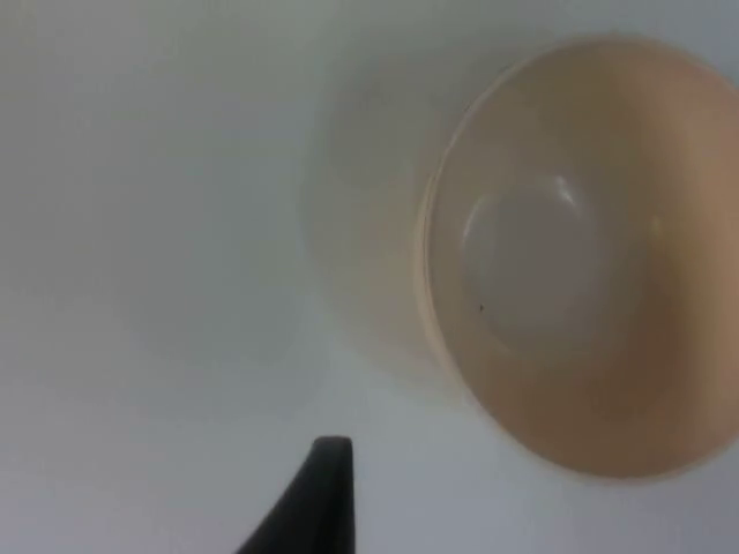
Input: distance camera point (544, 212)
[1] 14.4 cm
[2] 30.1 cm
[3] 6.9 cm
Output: [2]
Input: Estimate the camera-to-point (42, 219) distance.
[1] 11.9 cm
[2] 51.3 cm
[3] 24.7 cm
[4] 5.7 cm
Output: [3]
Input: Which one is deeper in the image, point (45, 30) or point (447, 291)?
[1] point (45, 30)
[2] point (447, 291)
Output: [2]
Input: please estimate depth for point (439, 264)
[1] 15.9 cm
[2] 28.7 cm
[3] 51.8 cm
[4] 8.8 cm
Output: [2]
